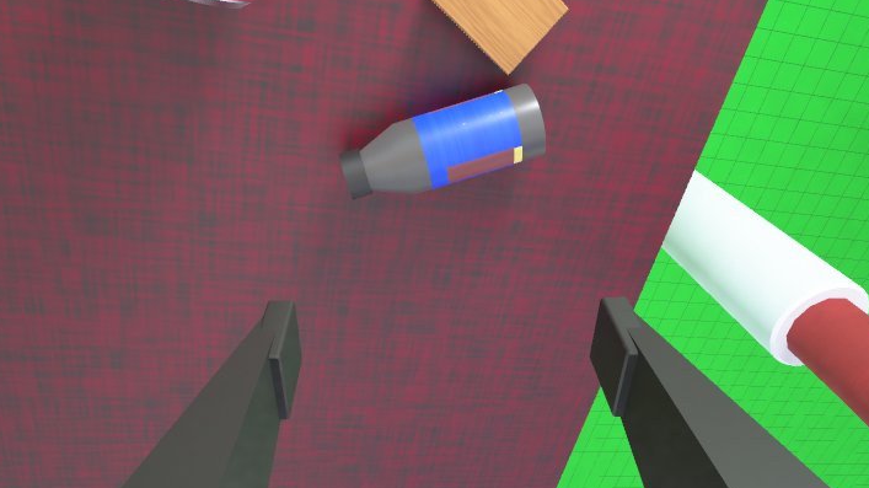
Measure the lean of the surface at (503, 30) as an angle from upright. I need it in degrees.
90

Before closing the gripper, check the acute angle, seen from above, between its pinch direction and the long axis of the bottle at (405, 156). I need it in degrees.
14

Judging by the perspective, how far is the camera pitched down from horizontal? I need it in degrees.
59

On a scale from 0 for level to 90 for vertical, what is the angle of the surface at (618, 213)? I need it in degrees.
0

